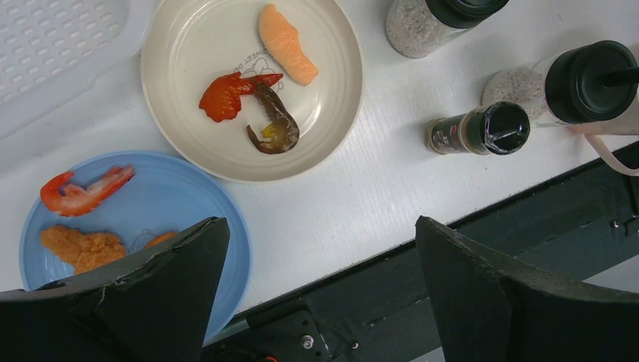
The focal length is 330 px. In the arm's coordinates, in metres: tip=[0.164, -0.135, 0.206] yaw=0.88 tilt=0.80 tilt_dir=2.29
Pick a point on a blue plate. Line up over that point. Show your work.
Blue plate: at (172, 195)
Where the gripper would land: (294, 186)
Gap right in the picture ≈ -0.119 m
Gap up in the picture ≈ -0.007 m
Picture right, in the arm's axes = (cos(yaw), sin(yaw)) = (cos(0.88), sin(0.88)) = (0.637, 0.771)
Picture up, in the arm's axes = (-sin(yaw), cos(yaw)) = (-0.771, 0.637)
Move = gap right × picture right + gap up × picture up = -0.119 × (0.637, 0.771) + (-0.007) × (-0.771, 0.637) = (-0.070, -0.096) m
Target = tip + move = (0.164, -0.135) + (-0.070, -0.096) = (0.094, -0.231) m
Distance to move = √((-0.070)² + (-0.096)²) = 0.119 m
Already lined up (within 0.02 m)? 0.119 ≥ 0.02, so no
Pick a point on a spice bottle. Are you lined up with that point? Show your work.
Spice bottle: at (487, 131)
Where the gripper would land: (294, 186)
Gap right in the picture ≈ 0.137 m
Gap up in the picture ≈ 0.050 m
Picture right, in the arm's axes = (cos(yaw), sin(yaw)) = (cos(0.88), sin(0.88)) = (0.637, 0.771)
Picture up, in the arm's axes = (-sin(yaw), cos(yaw)) = (-0.771, 0.637)
Move = gap right × picture right + gap up × picture up = 0.137 × (0.637, 0.771) + 0.050 × (-0.771, 0.637) = (0.049, 0.137) m
Target = tip + move = (0.164, -0.135) + (0.049, 0.137) = (0.213, 0.002) m
Distance to move = √(0.049² + 0.137²) = 0.145 m
Lined up (within 0.02 m)? 0.145 ≥ 0.02, so no
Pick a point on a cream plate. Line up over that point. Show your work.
Cream plate: at (205, 45)
Where the gripper would land: (294, 186)
Gap right in the picture ≈ -0.083 m
Gap up in the picture ≈ 0.134 m
Picture right, in the arm's axes = (cos(yaw), sin(yaw)) = (cos(0.88), sin(0.88)) = (0.637, 0.771)
Picture up, in the arm's axes = (-sin(yaw), cos(yaw)) = (-0.771, 0.637)
Move = gap right × picture right + gap up × picture up = -0.083 × (0.637, 0.771) + 0.134 × (-0.771, 0.637) = (-0.156, 0.021) m
Target = tip + move = (0.164, -0.135) + (-0.156, 0.021) = (0.008, -0.114) m
Distance to move = √((-0.156)² + 0.021²) = 0.157 m
Already lined up (within 0.02 m)? 0.157 ≥ 0.02, so no
